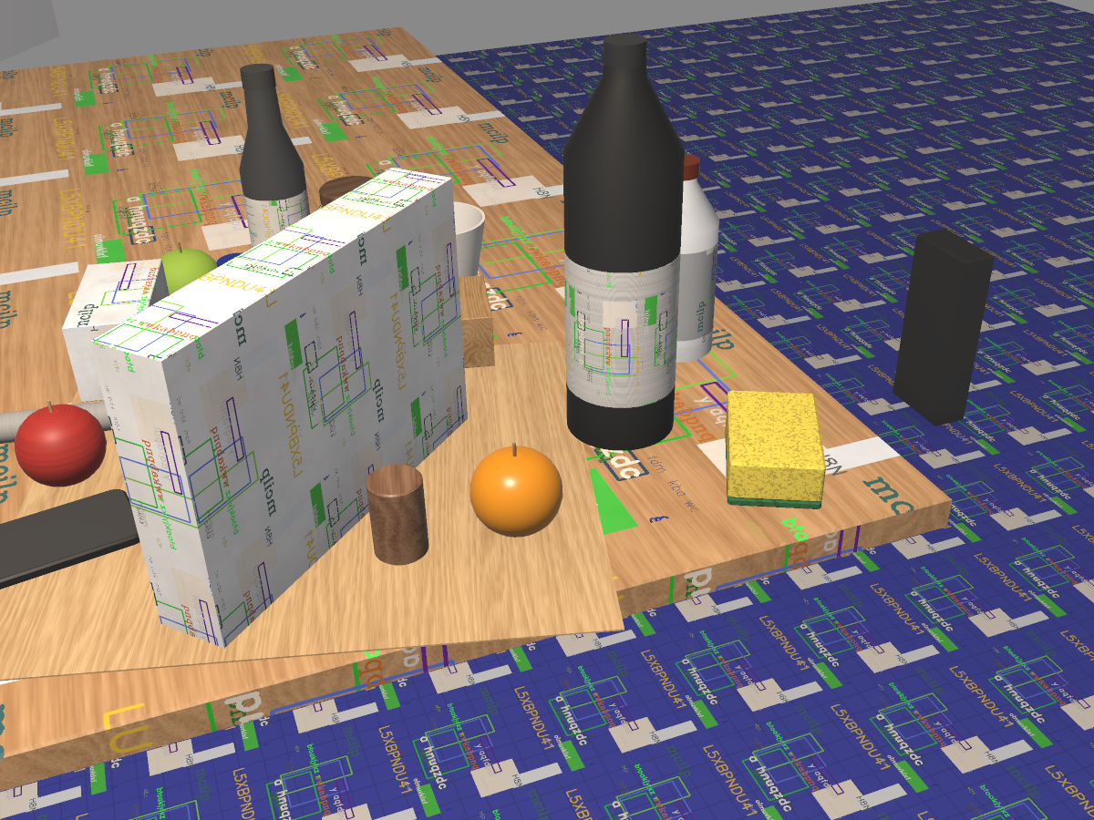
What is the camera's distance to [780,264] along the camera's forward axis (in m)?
3.354

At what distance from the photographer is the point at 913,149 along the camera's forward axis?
4144 millimetres

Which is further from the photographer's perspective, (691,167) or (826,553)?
(691,167)

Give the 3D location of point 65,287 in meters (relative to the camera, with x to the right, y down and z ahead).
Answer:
(-0.499, -0.127, 1.223)

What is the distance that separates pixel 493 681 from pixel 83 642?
1266 millimetres

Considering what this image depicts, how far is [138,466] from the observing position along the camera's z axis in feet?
2.297

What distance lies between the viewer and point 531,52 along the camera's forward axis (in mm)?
5352

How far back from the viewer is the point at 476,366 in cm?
105.8

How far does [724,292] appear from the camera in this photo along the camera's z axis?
3.212 metres

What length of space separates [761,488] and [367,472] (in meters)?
0.288

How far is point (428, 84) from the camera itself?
5.980ft

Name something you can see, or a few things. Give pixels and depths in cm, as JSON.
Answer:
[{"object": "sponge", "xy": [774, 450], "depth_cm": 86.8}, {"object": "box", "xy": [285, 396], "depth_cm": 75.1}]

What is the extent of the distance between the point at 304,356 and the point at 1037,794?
4.787 ft

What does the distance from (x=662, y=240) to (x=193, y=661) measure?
43.0 centimetres

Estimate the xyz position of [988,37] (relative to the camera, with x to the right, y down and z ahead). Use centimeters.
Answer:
(202.2, -170.5, 540.1)

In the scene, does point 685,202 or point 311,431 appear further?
point 685,202

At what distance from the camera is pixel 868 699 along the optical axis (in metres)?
1.921

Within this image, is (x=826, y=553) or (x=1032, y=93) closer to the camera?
(x=826, y=553)
